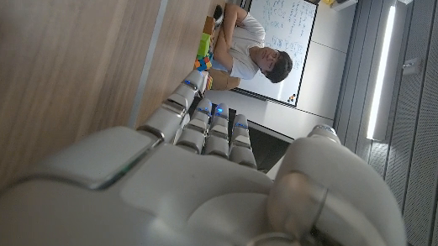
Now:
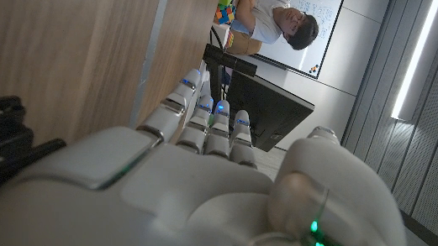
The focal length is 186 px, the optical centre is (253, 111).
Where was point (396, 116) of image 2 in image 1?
[371, 136]
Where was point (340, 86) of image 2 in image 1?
[317, 111]
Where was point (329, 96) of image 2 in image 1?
[309, 121]
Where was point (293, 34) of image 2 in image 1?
[270, 70]
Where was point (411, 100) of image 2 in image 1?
[381, 121]
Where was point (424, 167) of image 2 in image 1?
[403, 184]
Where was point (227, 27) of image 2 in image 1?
[205, 74]
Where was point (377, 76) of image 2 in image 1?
[349, 100]
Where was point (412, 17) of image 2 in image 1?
[371, 47]
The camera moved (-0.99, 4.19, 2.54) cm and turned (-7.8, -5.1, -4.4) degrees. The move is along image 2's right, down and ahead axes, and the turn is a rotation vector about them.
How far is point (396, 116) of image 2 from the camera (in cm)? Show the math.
Same point in image 1: (371, 136)
Lens distortion: small
Without the rotation = (371, 136) rotated by (7.8, 5.1, 4.4) degrees = (392, 121)
Parallax in y = 121 - 116 = 5 px, too small to triangulate
Depth by eye ≈ 160.2 cm
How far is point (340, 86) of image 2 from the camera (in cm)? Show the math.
Same point in image 1: (317, 111)
Lens distortion: small
Without the rotation = (317, 111) rotated by (7.8, 5.1, 4.4) degrees = (338, 91)
Parallax in y = 91 - 86 = 5 px, too small to triangulate
Depth by eye ≈ 229.6 cm
